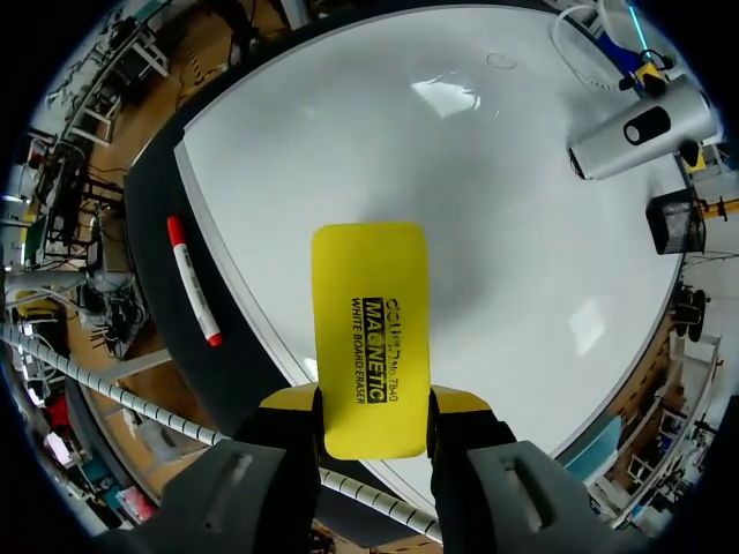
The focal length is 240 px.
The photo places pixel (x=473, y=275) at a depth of 177mm.
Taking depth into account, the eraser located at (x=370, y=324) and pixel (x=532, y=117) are 268mm apart.
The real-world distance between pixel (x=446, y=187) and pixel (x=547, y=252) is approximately 107mm.
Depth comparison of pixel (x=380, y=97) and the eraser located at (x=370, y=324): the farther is pixel (x=380, y=97).
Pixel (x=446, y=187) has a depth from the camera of 177mm.
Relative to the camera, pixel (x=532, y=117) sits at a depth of 172mm.
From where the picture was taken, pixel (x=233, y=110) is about 184mm away.
